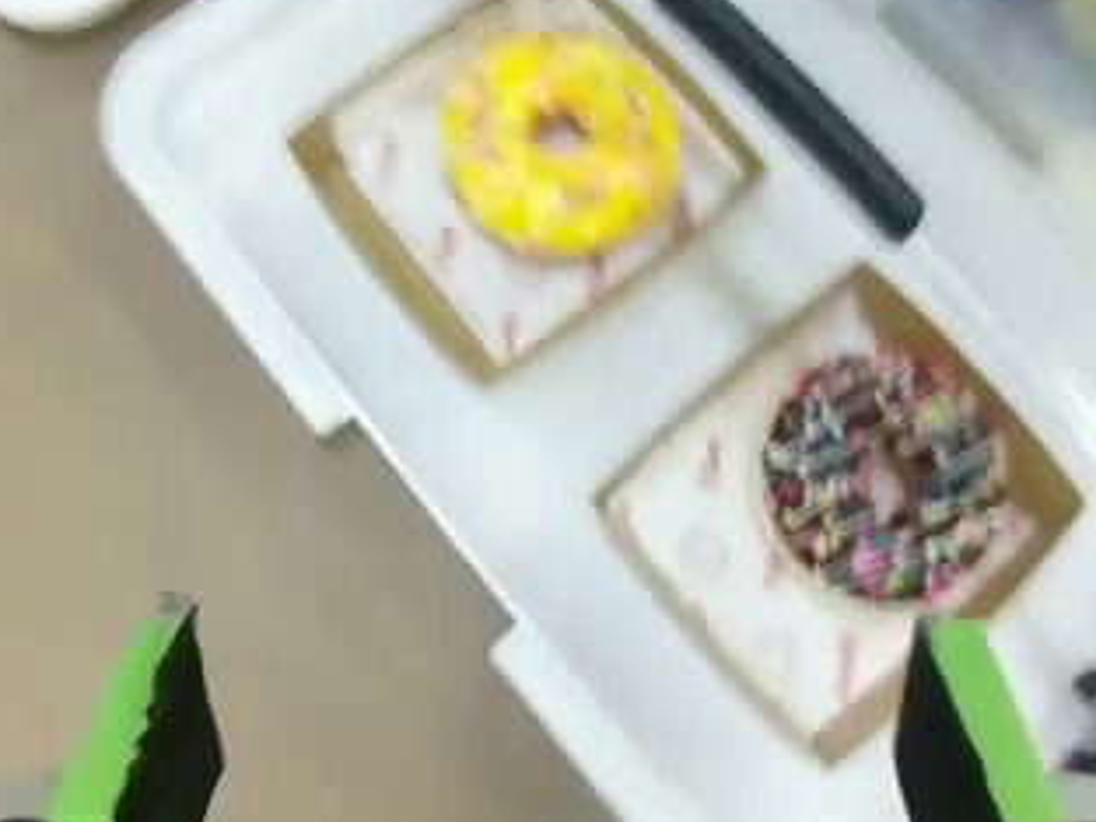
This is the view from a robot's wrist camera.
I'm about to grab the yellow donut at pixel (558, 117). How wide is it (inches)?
about 3.5 in
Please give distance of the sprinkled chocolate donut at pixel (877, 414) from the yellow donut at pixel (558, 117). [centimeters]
about 16.7 cm
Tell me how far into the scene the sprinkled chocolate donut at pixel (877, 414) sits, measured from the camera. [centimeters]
about 43.3 cm
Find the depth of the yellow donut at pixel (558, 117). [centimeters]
about 48.9 cm
